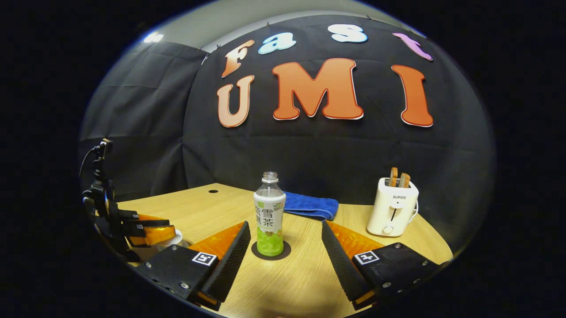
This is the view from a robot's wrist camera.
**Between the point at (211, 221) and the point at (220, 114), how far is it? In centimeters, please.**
61.9

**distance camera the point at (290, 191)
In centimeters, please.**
59.1

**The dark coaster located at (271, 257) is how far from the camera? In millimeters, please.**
248

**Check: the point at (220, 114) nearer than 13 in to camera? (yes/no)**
No.

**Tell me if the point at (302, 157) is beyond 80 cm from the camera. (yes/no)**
No.

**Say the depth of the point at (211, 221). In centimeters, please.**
38.5

